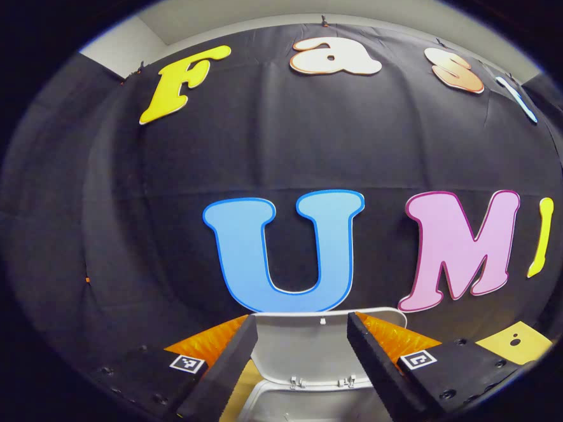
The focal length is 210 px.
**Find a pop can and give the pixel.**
This image doesn't seem to have a pop can in it.

**Distance between the raised lid at (306, 348) and the spot at (180, 288) please**
Looks like 42.1 centimetres.

